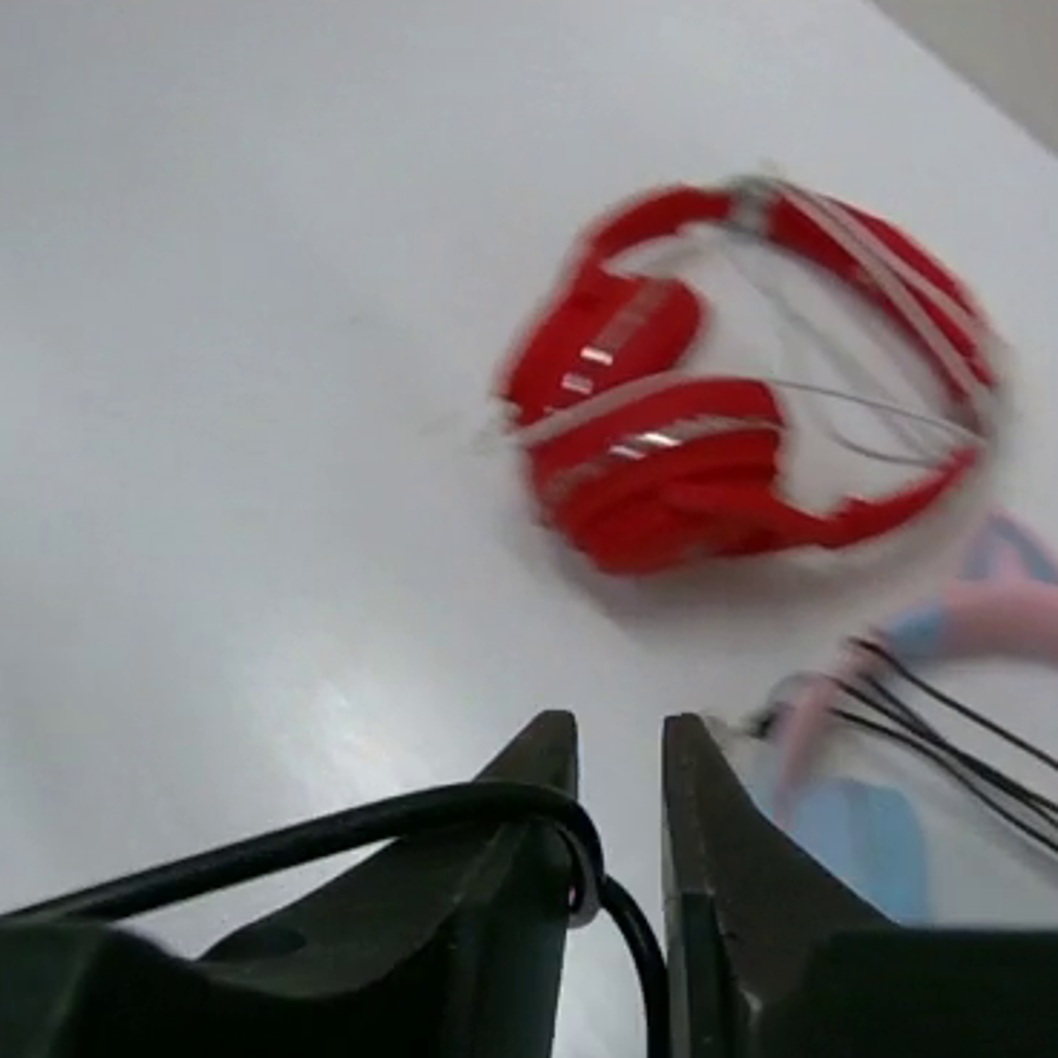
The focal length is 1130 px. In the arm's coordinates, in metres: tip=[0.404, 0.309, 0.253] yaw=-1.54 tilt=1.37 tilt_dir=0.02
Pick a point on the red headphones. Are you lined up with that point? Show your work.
Red headphones: pixel (651, 458)
Going straight down, the gripper lands at: (603, 1010)
Gap right in the picture: about 0.010 m
Gap up in the picture: about 0.157 m
Picture right, in the arm's axes = (cos(yaw), sin(yaw)) = (cos(-1.54), sin(-1.54)) = (0.031, -1.000)
Picture up, in the arm's axes = (-sin(yaw), cos(yaw)) = (1.000, 0.031)
Move = gap right * picture right + gap up * picture up = 0.010 * (0.031, -1.000) + 0.157 * (1.000, 0.031) = (0.157, -0.005) m
Goal = tip + move = (0.404, 0.309) + (0.157, -0.005) = (0.561, 0.304) m
Distance to move = sqrt(0.157^2 + (-0.005)^2) = 0.157 m
Lined up (within 0.02 m)? 0.157 >= 0.02, so no
